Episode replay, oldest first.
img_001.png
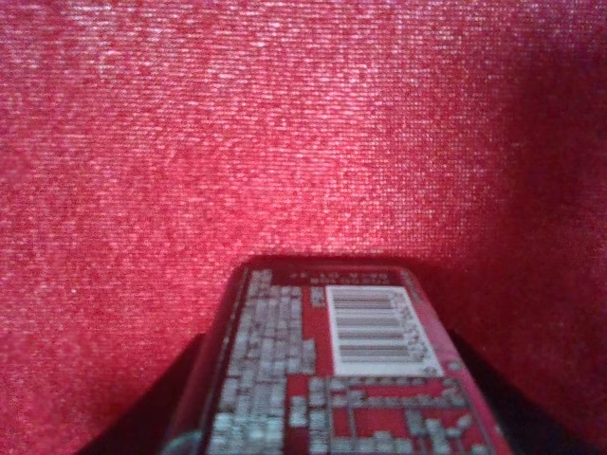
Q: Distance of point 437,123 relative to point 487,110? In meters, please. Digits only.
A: 0.011
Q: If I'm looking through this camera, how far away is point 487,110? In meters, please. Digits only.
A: 0.121
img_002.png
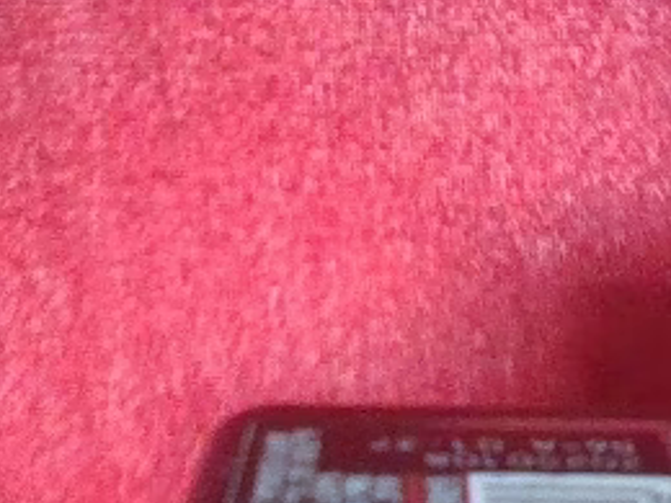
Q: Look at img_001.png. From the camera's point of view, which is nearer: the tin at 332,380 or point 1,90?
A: tin at 332,380
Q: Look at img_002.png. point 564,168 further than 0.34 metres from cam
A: nope
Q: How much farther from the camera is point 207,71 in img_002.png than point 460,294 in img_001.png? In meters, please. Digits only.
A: 0.086
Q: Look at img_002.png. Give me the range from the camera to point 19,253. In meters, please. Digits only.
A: 0.226
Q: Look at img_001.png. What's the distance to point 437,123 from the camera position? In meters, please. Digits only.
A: 0.122
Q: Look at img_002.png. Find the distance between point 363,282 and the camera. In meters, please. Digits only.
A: 0.227
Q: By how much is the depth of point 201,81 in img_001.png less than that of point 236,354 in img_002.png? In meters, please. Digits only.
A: 0.111
